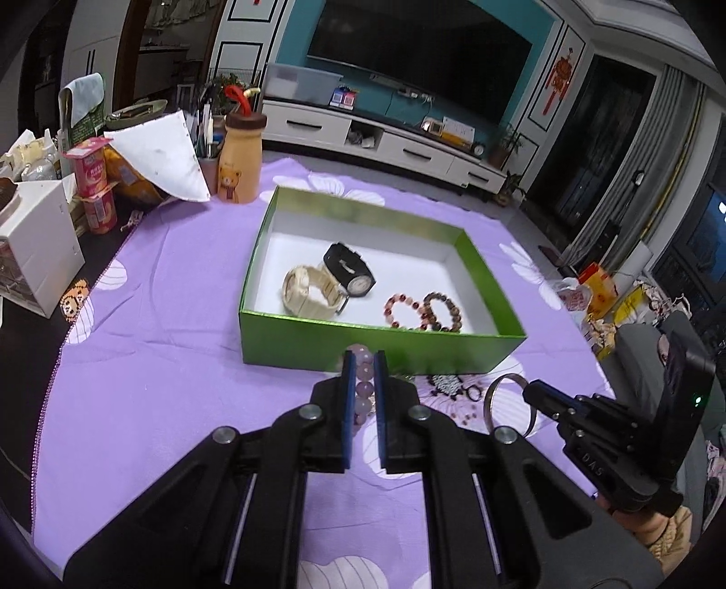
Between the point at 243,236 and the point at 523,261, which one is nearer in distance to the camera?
the point at 243,236

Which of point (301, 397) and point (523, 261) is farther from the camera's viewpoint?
point (523, 261)

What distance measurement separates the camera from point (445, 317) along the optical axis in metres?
0.347

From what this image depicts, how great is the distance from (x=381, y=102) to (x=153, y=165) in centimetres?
200.1

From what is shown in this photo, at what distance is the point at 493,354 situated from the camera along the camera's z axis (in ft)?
0.875

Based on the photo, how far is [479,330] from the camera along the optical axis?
33.0 centimetres

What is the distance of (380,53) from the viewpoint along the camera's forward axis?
145.5 cm

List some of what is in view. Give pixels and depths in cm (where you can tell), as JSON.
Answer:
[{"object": "green box", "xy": [386, 347]}, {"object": "cream watch", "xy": [313, 290]}, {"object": "bear bottle", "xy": [238, 159], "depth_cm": 34.5}, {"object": "red bead bracelet", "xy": [402, 308]}, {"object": "brown bead bracelet", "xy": [443, 311]}, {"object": "black watch", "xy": [350, 270]}]

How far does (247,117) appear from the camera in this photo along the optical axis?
313 mm

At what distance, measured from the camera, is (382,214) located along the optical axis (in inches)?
14.32

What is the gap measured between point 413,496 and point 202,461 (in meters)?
0.199

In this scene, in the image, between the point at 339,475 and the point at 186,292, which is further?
the point at 186,292

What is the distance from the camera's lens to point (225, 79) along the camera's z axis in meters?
1.287

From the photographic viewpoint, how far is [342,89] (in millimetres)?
1547

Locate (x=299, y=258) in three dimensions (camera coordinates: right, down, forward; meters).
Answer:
(-0.079, -0.037, 0.343)

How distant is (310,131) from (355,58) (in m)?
0.663

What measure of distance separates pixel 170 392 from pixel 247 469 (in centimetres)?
17.3

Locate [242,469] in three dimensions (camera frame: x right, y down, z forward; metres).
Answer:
(-0.035, 0.053, 0.063)
